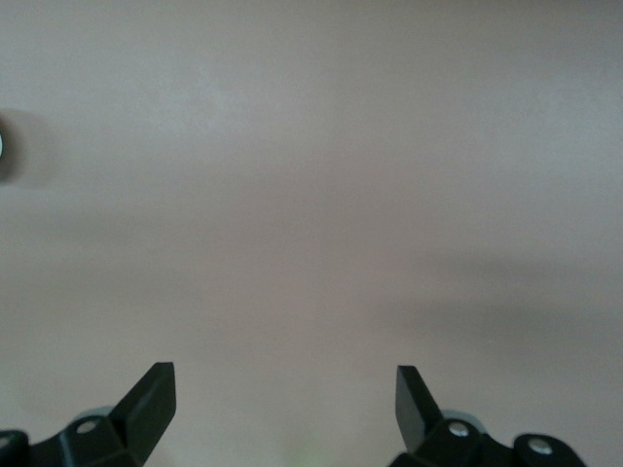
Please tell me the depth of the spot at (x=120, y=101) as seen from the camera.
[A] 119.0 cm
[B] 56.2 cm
B
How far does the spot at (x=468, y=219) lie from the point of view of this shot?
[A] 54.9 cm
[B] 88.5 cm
A
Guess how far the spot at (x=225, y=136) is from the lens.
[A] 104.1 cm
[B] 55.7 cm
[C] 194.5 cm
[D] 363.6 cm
B
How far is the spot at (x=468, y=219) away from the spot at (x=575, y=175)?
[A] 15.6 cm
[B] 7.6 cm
A
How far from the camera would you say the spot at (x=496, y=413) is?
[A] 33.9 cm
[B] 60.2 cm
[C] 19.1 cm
B
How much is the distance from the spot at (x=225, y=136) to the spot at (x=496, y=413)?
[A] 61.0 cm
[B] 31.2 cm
A
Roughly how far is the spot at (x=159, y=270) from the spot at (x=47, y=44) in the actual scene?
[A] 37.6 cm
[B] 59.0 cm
A
